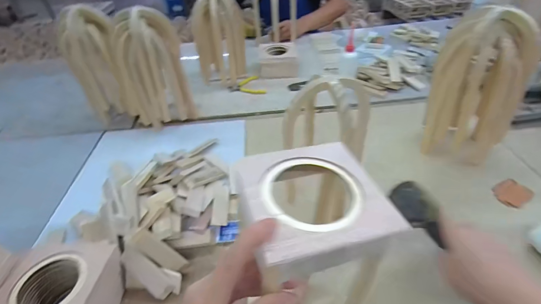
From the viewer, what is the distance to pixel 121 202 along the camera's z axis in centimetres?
51.6

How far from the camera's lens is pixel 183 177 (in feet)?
1.91

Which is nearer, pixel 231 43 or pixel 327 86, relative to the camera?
pixel 327 86

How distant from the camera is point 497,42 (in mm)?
493

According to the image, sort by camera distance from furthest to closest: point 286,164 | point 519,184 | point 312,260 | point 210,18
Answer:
point 210,18
point 519,184
point 286,164
point 312,260

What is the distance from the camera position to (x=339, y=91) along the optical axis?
0.43 m

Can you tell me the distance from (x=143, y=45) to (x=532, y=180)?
2.838ft

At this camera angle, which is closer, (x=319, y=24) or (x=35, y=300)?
(x=35, y=300)

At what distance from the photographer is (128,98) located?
2.644ft

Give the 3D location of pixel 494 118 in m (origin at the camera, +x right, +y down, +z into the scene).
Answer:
(0.419, -0.062, 0.546)

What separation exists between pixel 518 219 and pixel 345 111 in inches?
15.33

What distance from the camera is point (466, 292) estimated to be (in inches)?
11.66

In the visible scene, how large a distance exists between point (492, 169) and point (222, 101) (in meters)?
0.72

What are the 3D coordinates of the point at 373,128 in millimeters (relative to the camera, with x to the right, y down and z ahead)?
(253, -57, 722)

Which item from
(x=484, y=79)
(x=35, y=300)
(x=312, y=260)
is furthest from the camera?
(x=484, y=79)

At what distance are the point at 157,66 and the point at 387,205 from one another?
2.102 feet

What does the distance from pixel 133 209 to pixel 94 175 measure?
0.980 feet

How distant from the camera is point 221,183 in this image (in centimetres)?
62.4

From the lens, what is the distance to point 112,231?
47.3 cm

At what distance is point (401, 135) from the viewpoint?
2.296 feet

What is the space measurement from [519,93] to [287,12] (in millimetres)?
844

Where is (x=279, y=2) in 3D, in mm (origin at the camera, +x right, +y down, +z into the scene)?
(32, -552, 1078)
